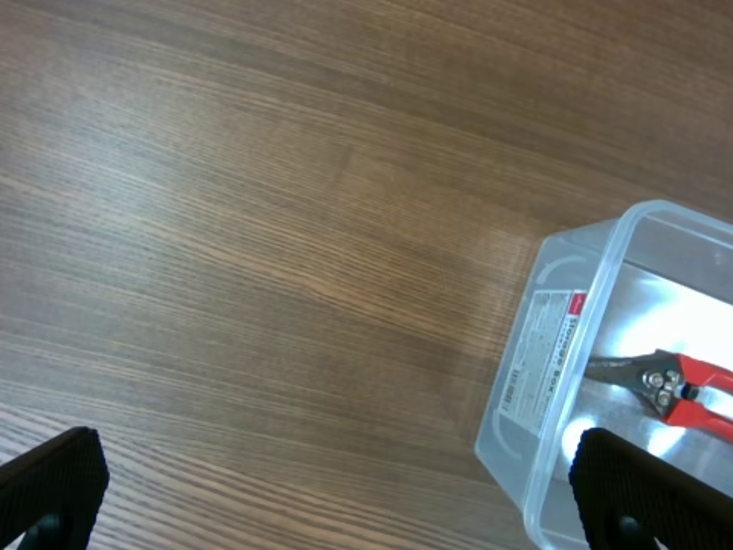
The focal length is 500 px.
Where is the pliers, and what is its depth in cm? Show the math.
Location: (663, 375)
Edge pixels: (681, 424), (705, 362)
Size in pixels = √((705 - 681)² + (424 - 362)²) = 66 px
True size ≈ 4.8 cm
Depth = focal length · true size / size in pixels = 500 · 4.8 / 66 = 36.4 cm
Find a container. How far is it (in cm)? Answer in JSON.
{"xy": [658, 280], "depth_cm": 35.5}
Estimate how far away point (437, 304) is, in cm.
33.4
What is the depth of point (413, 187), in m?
0.330
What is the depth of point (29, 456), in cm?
7.8
